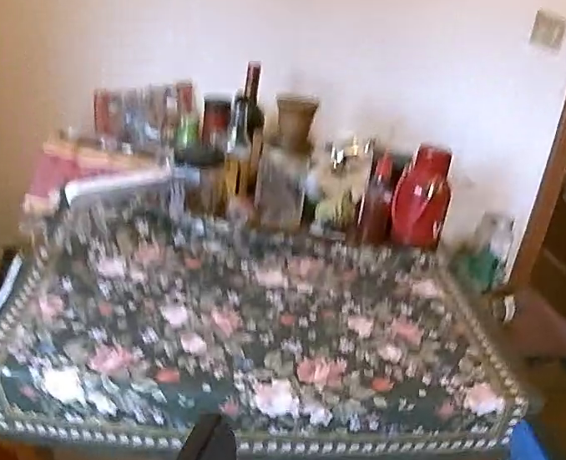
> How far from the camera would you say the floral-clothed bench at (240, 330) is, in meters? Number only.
0.672
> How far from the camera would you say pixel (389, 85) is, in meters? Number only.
1.154
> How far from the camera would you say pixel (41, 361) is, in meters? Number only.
0.568
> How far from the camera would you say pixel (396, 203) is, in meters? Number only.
0.941
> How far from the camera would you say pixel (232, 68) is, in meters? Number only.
1.138
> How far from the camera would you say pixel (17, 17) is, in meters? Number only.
1.055
